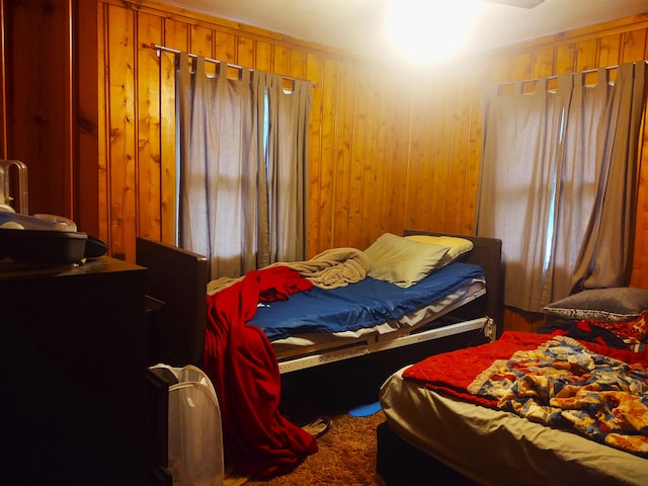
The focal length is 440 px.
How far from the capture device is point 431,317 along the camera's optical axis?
8.98ft

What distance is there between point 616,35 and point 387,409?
108 inches

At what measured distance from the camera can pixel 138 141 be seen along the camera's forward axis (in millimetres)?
2789

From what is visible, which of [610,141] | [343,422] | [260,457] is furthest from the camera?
[610,141]

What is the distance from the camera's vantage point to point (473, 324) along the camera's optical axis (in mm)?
3014

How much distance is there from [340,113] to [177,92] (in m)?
1.34

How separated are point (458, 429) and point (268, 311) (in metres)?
1.11

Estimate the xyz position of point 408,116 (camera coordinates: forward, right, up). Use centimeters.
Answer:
(398, 76, 113)

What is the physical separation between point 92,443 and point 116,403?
83mm

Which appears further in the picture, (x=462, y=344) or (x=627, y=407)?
(x=462, y=344)

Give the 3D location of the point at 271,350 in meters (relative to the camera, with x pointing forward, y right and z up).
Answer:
(1.99, -0.23, -0.48)

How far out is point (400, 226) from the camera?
4.09m

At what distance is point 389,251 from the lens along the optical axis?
132 inches

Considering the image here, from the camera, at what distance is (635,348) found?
2070mm

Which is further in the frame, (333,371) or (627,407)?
(333,371)

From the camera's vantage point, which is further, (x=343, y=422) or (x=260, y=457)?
(x=343, y=422)

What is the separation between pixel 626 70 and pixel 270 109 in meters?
2.29

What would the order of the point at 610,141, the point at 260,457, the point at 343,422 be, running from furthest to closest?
the point at 610,141 → the point at 343,422 → the point at 260,457

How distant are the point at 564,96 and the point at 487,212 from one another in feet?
3.09

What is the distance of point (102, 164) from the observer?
2680 millimetres

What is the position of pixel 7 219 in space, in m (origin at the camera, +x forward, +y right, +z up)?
(0.98, -0.70, 0.05)

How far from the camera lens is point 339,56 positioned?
140 inches

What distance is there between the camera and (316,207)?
3619mm
